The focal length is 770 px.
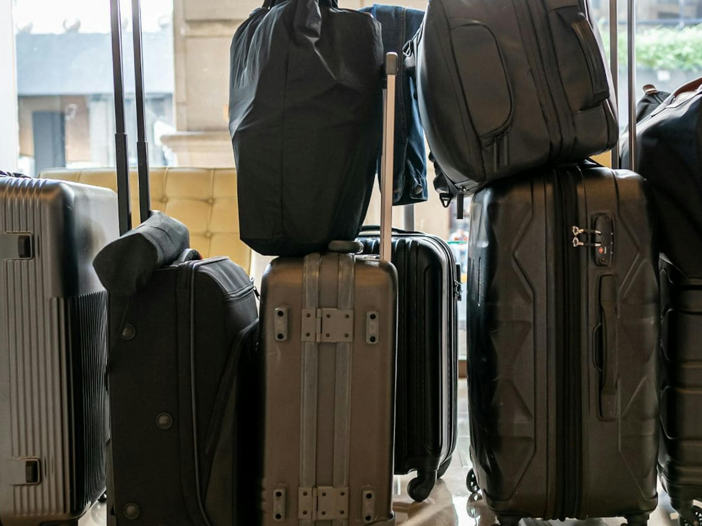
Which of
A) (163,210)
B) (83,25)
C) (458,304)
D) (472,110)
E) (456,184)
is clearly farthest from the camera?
(83,25)

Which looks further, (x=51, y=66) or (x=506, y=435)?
(x=51, y=66)

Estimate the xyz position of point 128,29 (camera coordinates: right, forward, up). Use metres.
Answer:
(-0.97, 3.42, 1.02)

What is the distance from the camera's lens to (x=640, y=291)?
4.87ft

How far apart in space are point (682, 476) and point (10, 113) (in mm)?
3027

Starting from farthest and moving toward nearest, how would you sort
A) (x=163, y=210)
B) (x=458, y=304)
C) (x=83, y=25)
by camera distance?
(x=83, y=25) → (x=163, y=210) → (x=458, y=304)

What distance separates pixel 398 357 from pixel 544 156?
0.64m

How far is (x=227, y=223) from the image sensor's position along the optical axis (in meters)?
2.92

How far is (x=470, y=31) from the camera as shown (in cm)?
149

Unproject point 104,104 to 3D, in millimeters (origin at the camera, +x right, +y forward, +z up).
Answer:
(-1105, 3536, 716)

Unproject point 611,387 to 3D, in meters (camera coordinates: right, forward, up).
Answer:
(0.51, 1.47, -0.24)

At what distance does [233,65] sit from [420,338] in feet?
2.51

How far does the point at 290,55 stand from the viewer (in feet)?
4.93

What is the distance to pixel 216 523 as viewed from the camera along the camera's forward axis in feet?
4.84

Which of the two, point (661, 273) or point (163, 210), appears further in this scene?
point (163, 210)

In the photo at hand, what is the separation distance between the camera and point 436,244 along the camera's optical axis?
1989mm

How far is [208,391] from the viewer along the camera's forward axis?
148 cm

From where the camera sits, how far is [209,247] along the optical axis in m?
2.92

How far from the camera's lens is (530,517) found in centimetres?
155

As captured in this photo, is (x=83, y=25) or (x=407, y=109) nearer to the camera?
(x=407, y=109)

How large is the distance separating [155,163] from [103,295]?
6.27ft

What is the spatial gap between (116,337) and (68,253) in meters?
0.22

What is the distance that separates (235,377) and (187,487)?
22cm
